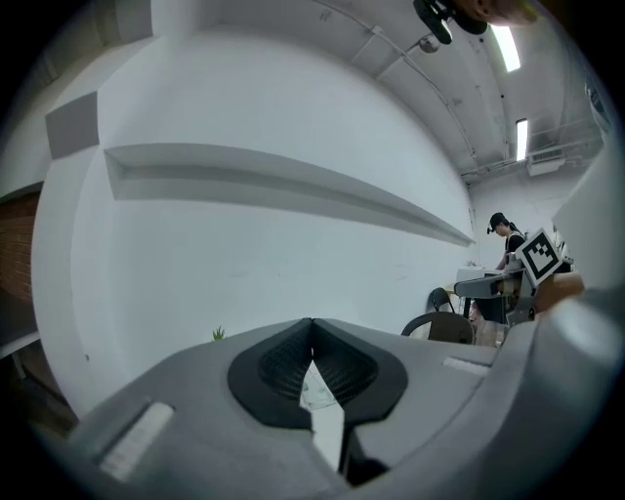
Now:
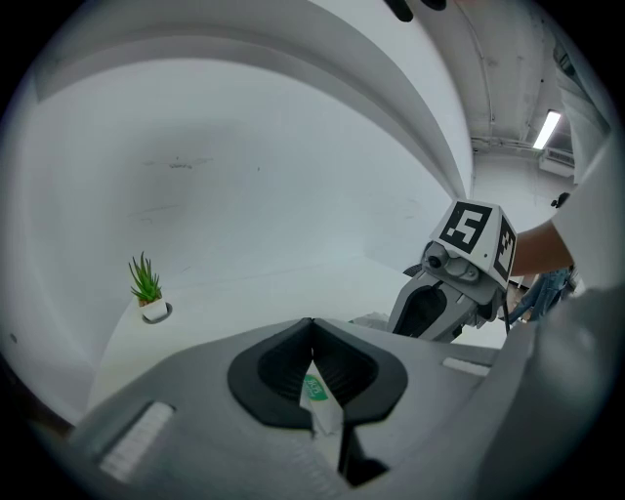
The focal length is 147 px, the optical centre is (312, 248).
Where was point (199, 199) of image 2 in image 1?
[247, 294]
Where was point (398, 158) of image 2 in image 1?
[379, 238]
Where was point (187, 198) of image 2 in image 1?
[240, 294]
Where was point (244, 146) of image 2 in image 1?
[270, 263]
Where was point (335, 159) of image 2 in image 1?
[326, 259]
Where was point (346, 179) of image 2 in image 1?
[335, 269]
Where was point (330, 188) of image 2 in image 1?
[324, 278]
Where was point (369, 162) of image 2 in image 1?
[353, 252]
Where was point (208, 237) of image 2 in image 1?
[251, 315]
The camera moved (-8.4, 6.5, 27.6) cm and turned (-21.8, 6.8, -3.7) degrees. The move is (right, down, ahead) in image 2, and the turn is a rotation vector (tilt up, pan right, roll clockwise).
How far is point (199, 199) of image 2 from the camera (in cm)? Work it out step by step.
Same point in image 1: (247, 294)
Lens distortion: too large to triangulate
Estimated depth ≈ 27.5 cm
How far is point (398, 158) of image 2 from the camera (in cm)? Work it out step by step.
Same point in image 1: (379, 238)
Lens distortion: too large to triangulate
Estimated depth ≈ 61.6 cm
